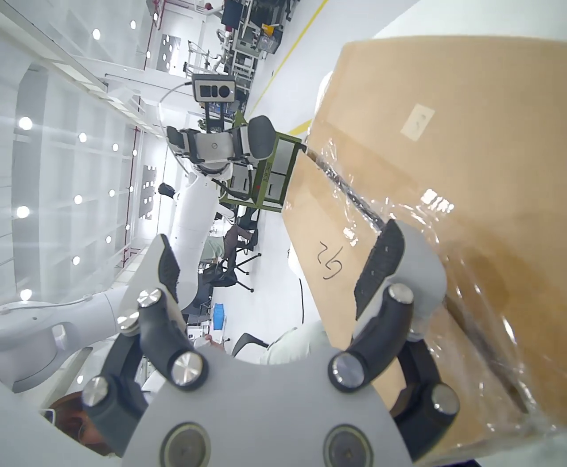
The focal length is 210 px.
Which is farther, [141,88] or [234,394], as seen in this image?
[141,88]

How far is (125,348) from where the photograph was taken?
0.068m

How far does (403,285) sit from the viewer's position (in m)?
0.073

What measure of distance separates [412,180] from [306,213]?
150 millimetres

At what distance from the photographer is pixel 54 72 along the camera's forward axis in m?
3.746

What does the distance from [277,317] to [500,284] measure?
86.34 inches

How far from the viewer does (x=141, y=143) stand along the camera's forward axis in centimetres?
615.2

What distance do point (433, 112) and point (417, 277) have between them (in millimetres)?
111

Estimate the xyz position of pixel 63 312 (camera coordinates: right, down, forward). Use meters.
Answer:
(-0.373, 0.160, 0.339)

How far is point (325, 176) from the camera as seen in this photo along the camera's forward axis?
0.240m

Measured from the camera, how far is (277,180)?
6.468ft

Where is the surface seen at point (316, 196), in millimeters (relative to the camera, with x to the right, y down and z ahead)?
(48, -30, 256)

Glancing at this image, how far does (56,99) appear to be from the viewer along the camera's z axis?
12.766 feet

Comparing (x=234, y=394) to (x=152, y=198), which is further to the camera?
(x=152, y=198)

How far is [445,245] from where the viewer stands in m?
0.110

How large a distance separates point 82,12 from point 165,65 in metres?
1.976

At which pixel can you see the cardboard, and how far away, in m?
(443, 132), 0.118 m

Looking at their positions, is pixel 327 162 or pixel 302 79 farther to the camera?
pixel 302 79
